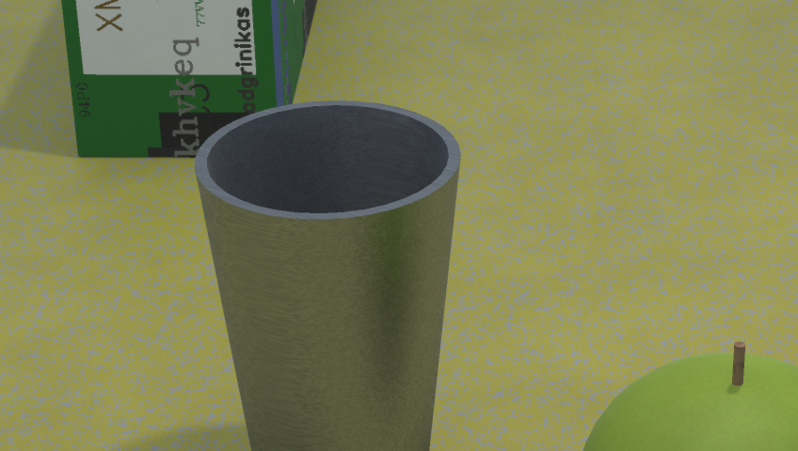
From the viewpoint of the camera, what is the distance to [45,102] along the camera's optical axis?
78.2 cm

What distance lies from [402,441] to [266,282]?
6.2cm

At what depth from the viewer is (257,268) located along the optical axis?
20.16 inches

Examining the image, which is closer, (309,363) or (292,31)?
(309,363)

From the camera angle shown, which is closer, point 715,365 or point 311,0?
point 715,365

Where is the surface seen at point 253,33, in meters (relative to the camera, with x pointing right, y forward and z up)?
(-0.049, 0.714, 0.065)

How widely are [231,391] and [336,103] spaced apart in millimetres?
99

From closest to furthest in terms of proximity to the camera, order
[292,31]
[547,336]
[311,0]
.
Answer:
[547,336] < [292,31] < [311,0]

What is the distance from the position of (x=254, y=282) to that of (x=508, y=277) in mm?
159

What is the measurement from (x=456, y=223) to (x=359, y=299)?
0.597 feet

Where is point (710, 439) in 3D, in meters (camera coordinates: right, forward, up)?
(0.068, 0.467, -0.047)

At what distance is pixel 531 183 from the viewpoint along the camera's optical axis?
28.14 inches

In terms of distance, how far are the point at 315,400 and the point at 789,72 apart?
324 millimetres

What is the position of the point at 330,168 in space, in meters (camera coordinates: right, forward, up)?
(-0.018, 0.560, 0.015)

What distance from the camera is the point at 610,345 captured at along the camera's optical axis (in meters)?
0.622

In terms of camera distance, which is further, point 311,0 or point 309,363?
point 311,0

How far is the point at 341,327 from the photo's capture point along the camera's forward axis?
516 mm

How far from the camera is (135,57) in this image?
721 millimetres

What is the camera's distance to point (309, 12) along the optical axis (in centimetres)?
82.9

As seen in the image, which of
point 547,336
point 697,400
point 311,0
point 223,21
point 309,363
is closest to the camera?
point 697,400

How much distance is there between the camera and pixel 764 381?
18.91 inches

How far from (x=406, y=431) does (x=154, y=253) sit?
16.2 centimetres

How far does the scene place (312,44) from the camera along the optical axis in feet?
2.701
